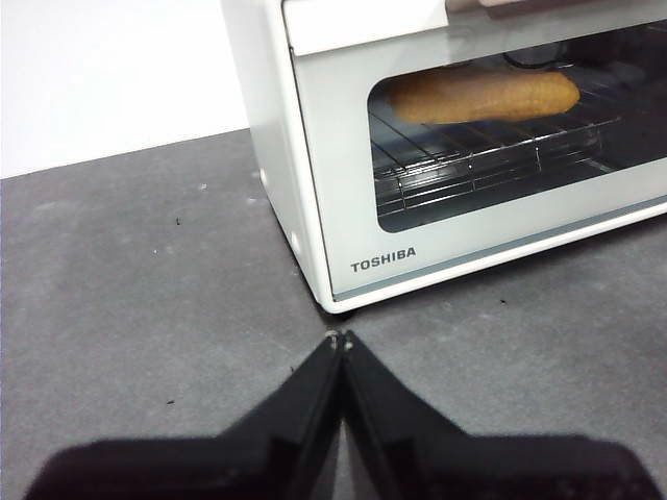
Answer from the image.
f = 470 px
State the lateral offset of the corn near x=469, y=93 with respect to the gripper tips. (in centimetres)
Looks like 8.3 cm right.
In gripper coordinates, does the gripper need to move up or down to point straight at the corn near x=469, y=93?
Move the gripper up.
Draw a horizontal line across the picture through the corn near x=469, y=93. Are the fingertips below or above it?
In the picture, the fingertips are below the corn near x=469, y=93.
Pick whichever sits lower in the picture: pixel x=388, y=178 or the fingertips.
The fingertips are lower in the picture.
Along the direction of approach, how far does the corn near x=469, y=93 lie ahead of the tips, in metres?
0.222 m or so.
